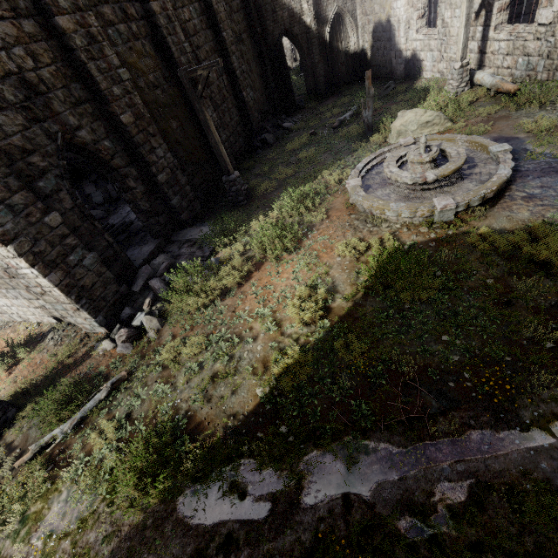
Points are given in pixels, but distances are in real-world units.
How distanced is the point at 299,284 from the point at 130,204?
686 centimetres

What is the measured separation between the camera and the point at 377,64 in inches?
791

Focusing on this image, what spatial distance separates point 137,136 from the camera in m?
9.16

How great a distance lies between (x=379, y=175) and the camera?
8672 mm

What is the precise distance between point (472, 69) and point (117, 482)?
19.4 m

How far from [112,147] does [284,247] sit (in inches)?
248

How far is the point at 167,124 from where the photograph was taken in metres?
10.9

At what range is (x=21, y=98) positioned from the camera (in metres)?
6.66

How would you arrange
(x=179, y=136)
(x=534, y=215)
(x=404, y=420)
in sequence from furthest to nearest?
1. (x=179, y=136)
2. (x=534, y=215)
3. (x=404, y=420)

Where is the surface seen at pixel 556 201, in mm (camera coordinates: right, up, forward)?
(6166, 1713, 6195)

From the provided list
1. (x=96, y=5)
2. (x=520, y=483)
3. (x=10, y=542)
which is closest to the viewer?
(x=520, y=483)

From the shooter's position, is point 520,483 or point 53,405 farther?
point 53,405

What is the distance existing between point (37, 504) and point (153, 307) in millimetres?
4598

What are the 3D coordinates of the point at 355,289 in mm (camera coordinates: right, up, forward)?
(1719, -246, 6285)

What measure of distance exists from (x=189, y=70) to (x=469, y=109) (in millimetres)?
10344

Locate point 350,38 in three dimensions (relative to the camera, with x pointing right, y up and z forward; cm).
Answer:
(515, 1742, 2023)

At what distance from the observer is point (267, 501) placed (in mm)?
4117

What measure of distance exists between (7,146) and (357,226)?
8707 mm

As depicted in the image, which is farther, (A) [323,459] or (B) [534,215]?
(B) [534,215]

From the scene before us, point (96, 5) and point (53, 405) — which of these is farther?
point (96, 5)

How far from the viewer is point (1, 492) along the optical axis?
5.76m

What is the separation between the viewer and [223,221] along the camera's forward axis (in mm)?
10359

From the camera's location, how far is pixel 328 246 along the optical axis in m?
7.70
